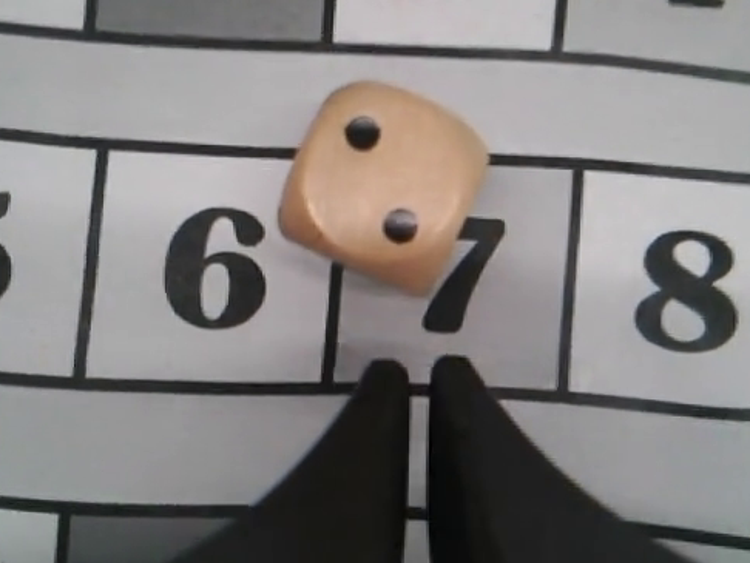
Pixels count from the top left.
Q1. Let's figure out how wide the die is. Round it. Answer in a sentence.
A1. The estimated width of the die is 3 centimeters.

Q2. What's the distance from my viewpoint to the board? Round it. Answer in a sentence.
A2. From the lens, the board is about 15 centimeters away.

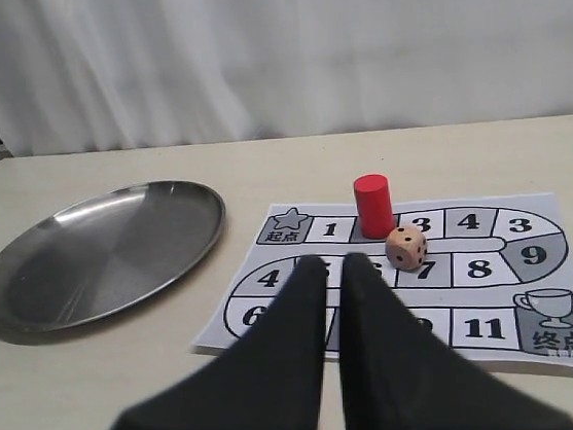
Q3. What's the distance from my viewpoint to the die seen at <405, 247>? Round it. Answer in a sentence.
A3. From the lens, the die seen at <405, 247> is about 43 centimeters away.

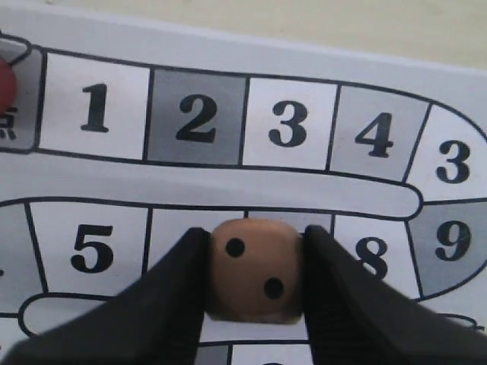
Q4. What's the distance from my viewpoint to the board? Round it. Answer in a sentence.
A4. From the lens, the board is about 18 centimeters away.

